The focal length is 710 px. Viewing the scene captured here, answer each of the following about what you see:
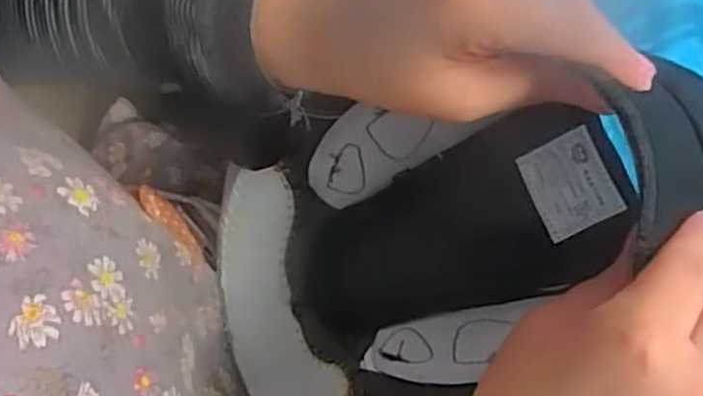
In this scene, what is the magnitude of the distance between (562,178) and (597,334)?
14.5 centimetres

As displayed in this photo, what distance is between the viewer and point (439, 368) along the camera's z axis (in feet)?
1.056

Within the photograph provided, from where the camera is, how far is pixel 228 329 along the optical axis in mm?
415

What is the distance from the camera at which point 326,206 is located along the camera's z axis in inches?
15.63

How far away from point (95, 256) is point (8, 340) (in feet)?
0.176

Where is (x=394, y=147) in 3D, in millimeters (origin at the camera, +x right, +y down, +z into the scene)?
(23, -27, 377)

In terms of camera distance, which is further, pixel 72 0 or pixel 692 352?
pixel 72 0

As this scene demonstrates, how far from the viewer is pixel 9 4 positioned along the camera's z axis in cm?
34.4

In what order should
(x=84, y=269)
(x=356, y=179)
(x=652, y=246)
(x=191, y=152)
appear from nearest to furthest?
(x=652, y=246), (x=84, y=269), (x=356, y=179), (x=191, y=152)

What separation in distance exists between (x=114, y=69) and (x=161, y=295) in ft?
0.375

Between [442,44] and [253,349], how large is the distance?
22.7 cm

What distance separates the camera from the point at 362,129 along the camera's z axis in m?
0.370

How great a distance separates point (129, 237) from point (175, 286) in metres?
0.045

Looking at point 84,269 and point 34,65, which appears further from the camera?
point 34,65

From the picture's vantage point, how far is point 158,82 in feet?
1.156

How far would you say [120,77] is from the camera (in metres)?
0.356

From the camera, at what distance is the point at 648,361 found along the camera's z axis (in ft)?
0.650

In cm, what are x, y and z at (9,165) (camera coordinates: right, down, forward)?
(-12.9, -1.2, 27.2)

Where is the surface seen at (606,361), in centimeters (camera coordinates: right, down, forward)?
(7.3, 4.7, 20.4)

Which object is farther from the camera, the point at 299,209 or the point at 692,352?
the point at 299,209

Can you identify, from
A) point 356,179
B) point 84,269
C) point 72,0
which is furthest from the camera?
point 356,179

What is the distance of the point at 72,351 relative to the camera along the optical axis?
25.8 centimetres

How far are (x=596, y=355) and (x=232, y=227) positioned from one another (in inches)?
9.72
